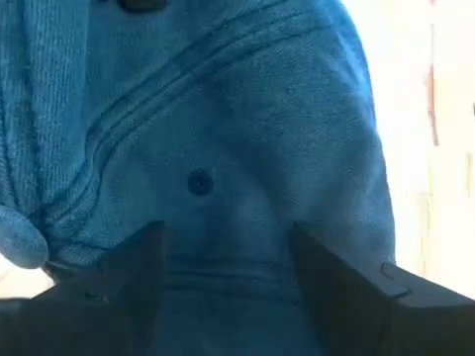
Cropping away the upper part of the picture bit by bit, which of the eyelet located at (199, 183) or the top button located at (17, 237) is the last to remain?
the top button
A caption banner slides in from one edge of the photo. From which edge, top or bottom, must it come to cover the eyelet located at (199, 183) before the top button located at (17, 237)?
top
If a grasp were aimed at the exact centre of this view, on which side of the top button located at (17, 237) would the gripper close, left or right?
right
